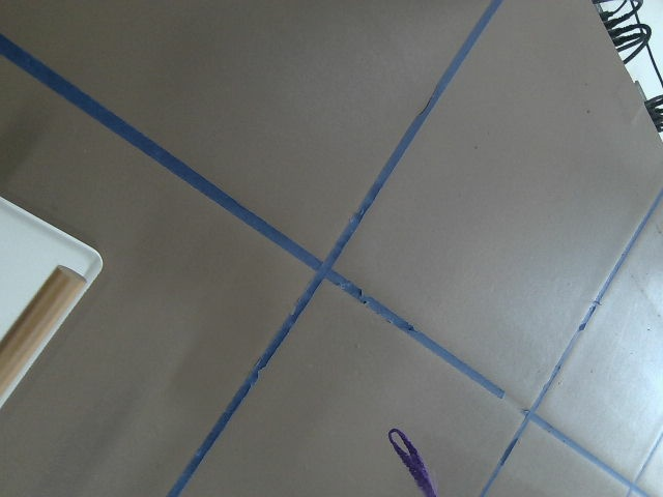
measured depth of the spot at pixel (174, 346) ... 37 cm
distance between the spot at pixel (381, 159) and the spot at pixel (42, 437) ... 34 cm
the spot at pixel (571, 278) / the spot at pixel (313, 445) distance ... 39 cm
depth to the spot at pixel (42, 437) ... 33 cm
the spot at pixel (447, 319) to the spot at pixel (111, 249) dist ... 34 cm
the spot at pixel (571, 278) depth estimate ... 61 cm
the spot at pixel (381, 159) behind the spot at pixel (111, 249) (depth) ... 10 cm
